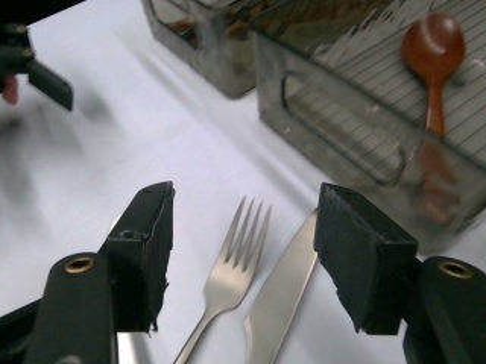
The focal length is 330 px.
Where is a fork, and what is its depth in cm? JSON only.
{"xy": [231, 275], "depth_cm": 18.5}
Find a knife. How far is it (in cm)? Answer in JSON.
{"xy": [274, 307], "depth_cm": 16.8}
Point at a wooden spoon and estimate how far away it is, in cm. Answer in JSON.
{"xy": [433, 41], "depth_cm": 24.4}
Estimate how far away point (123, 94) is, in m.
0.30
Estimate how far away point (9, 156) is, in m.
0.28
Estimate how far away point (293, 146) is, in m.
0.23
